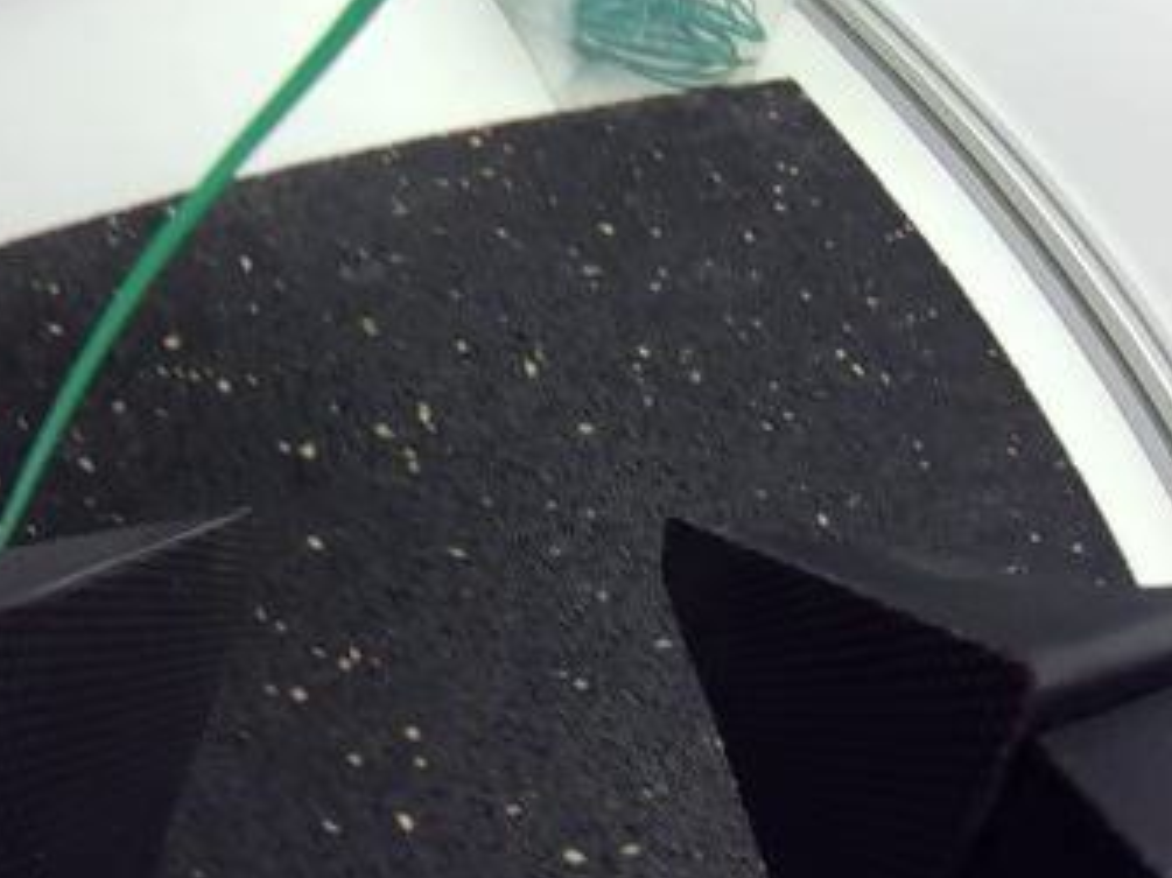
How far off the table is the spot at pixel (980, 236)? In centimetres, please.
0.0 centimetres
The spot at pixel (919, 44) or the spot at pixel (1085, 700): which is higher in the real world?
The spot at pixel (1085, 700)
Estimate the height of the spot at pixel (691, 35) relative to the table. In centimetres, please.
4.2 centimetres
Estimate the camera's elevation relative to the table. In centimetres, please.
30.2 centimetres
